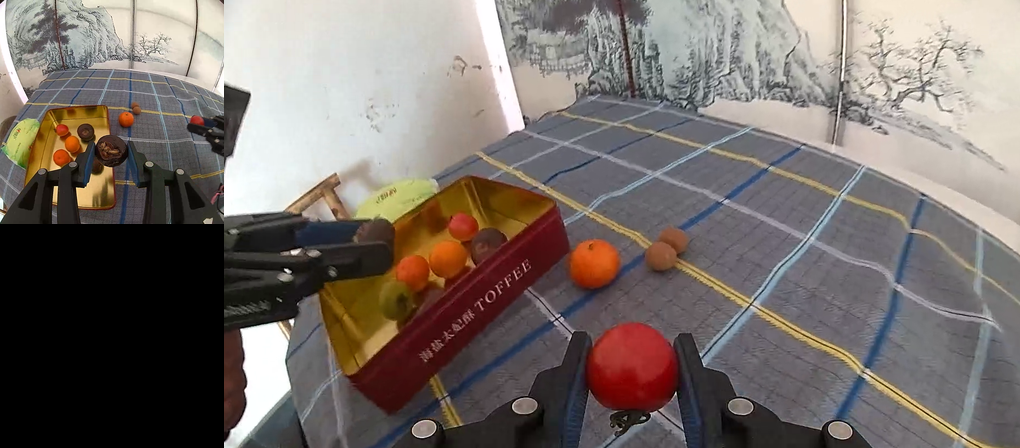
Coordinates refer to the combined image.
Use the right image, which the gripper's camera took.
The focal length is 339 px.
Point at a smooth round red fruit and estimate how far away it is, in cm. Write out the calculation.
Position in the image: (632, 366)
Edges: (587, 365), (678, 368)
Apparent size = √((678 − 587)² + (368 − 365)²) = 91 px
Physical size ≈ 2.9 cm
Depth = focal length × physical size ÷ apparent size = 339 × 2.9 ÷ 91 = 10.8 cm
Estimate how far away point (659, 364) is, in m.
0.102
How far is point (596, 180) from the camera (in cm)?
42.4
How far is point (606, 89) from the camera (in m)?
0.825
